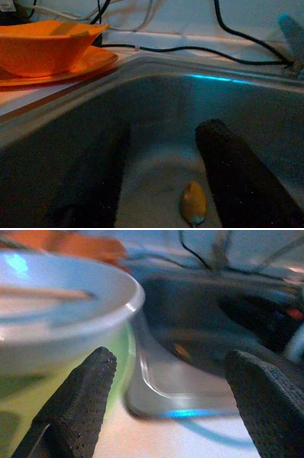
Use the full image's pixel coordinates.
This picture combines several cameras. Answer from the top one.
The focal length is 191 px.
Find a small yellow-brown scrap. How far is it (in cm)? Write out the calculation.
Location: (193, 202)
Opposite edges: (179, 204), (207, 204)
Span in pixels = 207 - 179 = 28 px
True span: about 4.3 cm
Depth = focal length * true span / span in pixels = 191 * 4.3 / 28 = 29.3 cm
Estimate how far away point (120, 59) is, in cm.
34.2
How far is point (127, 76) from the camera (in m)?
0.285
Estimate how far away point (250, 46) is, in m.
0.313
